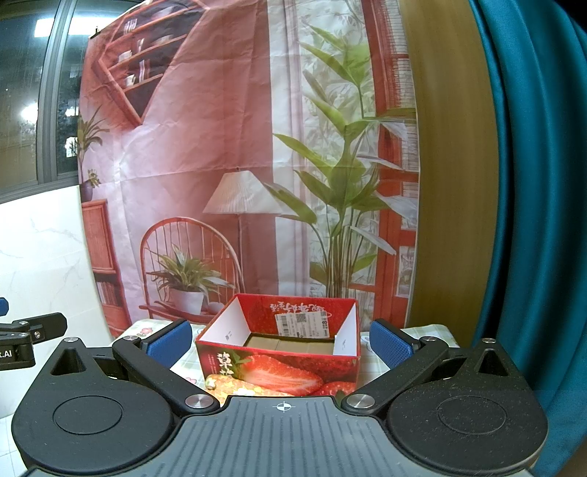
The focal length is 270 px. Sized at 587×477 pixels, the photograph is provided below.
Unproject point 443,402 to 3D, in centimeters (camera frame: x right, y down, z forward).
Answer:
(3.9, 3.5, 5.0)

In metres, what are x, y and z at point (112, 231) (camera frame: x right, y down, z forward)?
(-0.666, -0.101, 0.946)

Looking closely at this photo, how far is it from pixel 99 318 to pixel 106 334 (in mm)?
95

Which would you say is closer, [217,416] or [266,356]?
[217,416]

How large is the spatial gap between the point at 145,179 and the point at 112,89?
43.3 centimetres

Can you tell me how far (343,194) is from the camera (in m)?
0.708

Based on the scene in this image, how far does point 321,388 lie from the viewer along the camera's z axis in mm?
465

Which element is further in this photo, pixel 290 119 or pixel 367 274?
pixel 367 274

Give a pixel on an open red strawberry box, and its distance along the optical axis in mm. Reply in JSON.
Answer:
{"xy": [283, 352], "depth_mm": 463}

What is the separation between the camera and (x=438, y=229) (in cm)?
66.9

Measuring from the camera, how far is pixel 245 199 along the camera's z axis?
779 millimetres

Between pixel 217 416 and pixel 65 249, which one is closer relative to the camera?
pixel 217 416

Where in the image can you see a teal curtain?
[532, 220]

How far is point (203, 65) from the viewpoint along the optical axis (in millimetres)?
677

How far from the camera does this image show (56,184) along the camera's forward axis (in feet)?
3.291

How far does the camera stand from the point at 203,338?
0.532 metres

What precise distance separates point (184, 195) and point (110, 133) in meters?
0.440

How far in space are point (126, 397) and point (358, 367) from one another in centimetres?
44.6

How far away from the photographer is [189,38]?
0.652 m
